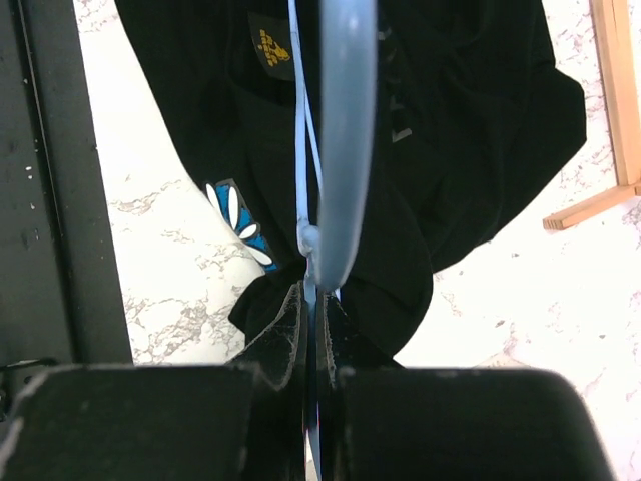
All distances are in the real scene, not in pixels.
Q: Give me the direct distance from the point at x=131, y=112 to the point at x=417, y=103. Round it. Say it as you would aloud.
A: Nine inches.
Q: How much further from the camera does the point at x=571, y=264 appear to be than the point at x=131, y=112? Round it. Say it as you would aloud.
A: Seven inches.
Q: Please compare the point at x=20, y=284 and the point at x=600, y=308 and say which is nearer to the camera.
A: The point at x=20, y=284.
